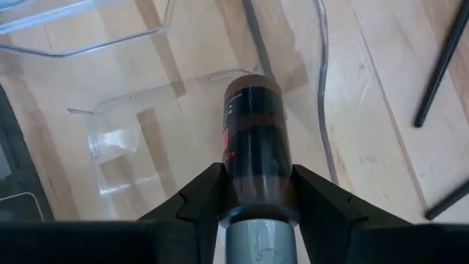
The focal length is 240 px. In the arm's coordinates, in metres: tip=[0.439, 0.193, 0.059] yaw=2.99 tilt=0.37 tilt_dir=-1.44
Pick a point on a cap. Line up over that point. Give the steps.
Cap: pixel (261, 242)
Where the gripper would land: (257, 173)
Offset right in the image ≈ 0.001 m
Offset up in the image ≈ -0.016 m
Image right, in the arm's axes = (cos(yaw), sin(yaw)) = (cos(2.99), sin(2.99)) = (-0.989, 0.151)
Image up, in the arm's axes = (-sin(yaw), cos(yaw)) = (-0.151, -0.989)
Move = offset right × image right + offset up × image up = 0.001 × (-0.989, 0.151) + (-0.016) × (-0.151, -0.989) = (0.001, 0.016) m
Goal = tip + move = (0.439, 0.193) + (0.001, 0.016) = (0.440, 0.209) m
Length of the move = √(0.001² + 0.016²) = 0.016 m
Lined up to begin with (within 0.02 m)? 0.016 < 0.02, so yes
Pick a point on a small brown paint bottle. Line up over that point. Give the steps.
Small brown paint bottle: pixel (252, 139)
Where the gripper would land: (257, 173)
Offset right in the image ≈ -0.002 m
Offset up in the image ≈ 0.016 m
Image right, in the arm's axes = (cos(yaw), sin(yaw)) = (cos(2.99), sin(2.99)) = (-0.989, 0.151)
Image up, in the arm's axes = (-sin(yaw), cos(yaw)) = (-0.151, -0.989)
Move = offset right × image right + offset up × image up = -0.002 × (-0.989, 0.151) + 0.016 × (-0.151, -0.989) = (0.000, -0.016) m
Goal = tip + move = (0.439, 0.193) + (0.000, -0.016) = (0.439, 0.177) m
Length of the move = √(0.000² + (-0.016)²) = 0.016 m
Lined up to begin with (within 0.02 m)? 0.016 < 0.02, so yes
